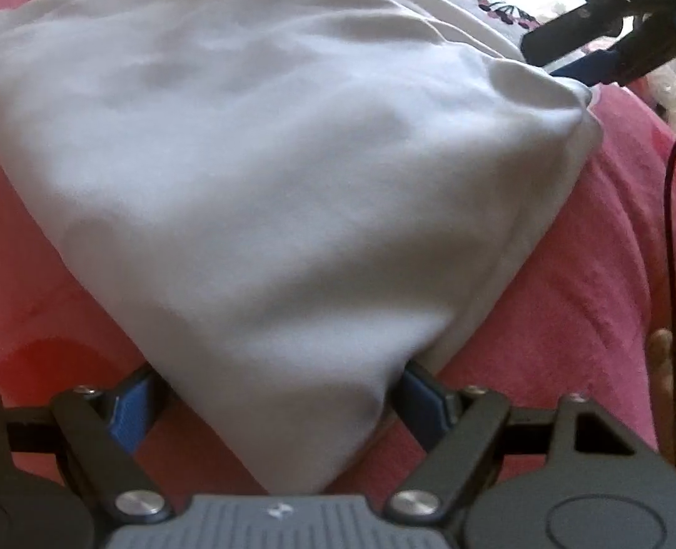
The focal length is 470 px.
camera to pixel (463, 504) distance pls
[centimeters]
Its depth is about 7.0 cm.
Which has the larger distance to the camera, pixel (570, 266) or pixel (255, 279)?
Pixel (570, 266), I'd say.
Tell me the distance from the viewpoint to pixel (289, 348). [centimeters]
Approximately 12.9 cm.
